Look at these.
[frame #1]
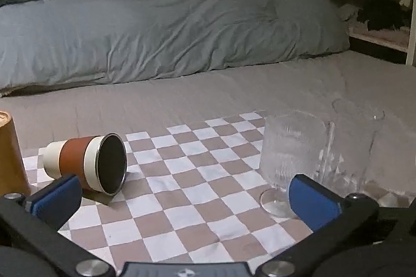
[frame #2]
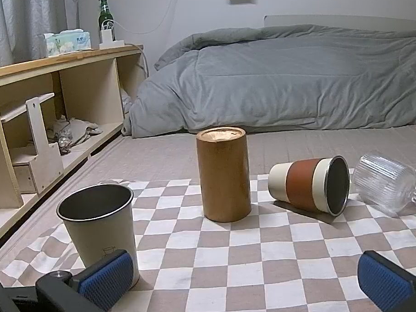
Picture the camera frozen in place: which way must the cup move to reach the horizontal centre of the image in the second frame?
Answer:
left
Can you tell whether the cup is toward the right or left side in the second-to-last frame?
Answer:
left
